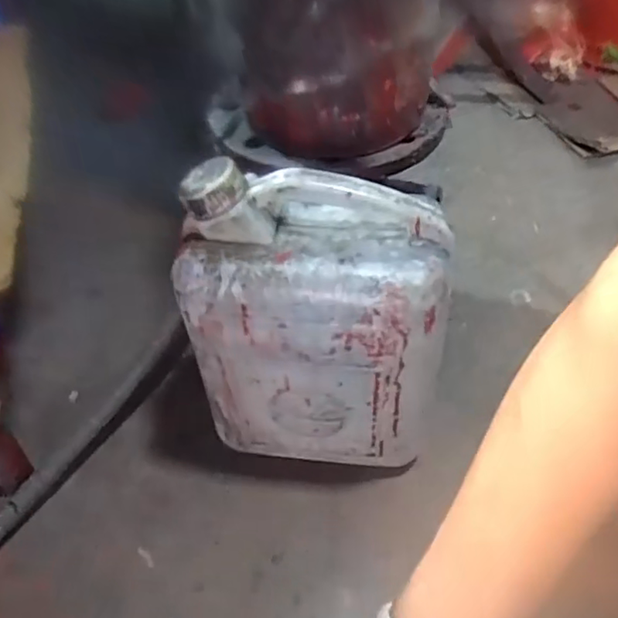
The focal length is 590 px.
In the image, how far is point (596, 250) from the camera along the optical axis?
0.71 metres

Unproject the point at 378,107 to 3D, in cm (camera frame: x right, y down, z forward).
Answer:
(5.2, -15.2, 44.5)

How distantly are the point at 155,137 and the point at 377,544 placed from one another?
0.75 meters

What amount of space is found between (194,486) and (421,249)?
0.31 m

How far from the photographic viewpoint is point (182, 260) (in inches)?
15.86

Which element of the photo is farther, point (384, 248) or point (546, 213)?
point (546, 213)

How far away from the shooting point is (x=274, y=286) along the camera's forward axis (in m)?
0.39

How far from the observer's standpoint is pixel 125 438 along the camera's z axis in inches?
22.90

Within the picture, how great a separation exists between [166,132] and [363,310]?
28.33 inches

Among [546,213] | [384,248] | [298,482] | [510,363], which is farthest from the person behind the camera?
[546,213]

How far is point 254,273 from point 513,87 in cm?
75.6

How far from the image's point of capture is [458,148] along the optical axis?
0.84m

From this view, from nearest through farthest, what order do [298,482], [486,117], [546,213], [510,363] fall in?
[298,482] < [510,363] < [546,213] < [486,117]

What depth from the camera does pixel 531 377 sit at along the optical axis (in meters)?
0.30

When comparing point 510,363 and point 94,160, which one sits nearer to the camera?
point 510,363

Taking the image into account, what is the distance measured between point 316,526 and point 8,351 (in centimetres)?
38.1

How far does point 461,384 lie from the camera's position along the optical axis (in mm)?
602

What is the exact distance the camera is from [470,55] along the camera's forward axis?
98.8 cm

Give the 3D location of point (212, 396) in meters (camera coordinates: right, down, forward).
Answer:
(-0.081, 0.073, 0.500)

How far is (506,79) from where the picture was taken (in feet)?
3.27

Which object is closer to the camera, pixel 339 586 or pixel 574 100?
pixel 339 586

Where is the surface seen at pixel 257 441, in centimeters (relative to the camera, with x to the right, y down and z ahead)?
(-4.5, 11.6, 52.1)

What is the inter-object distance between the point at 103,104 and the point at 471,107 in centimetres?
59.6
